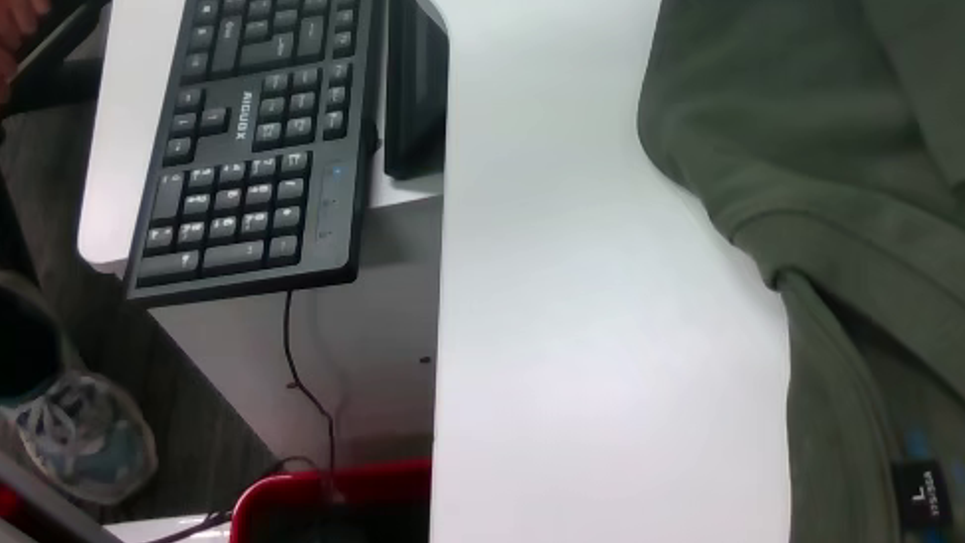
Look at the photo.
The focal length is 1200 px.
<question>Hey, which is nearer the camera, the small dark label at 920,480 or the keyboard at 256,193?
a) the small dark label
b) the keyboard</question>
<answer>a</answer>
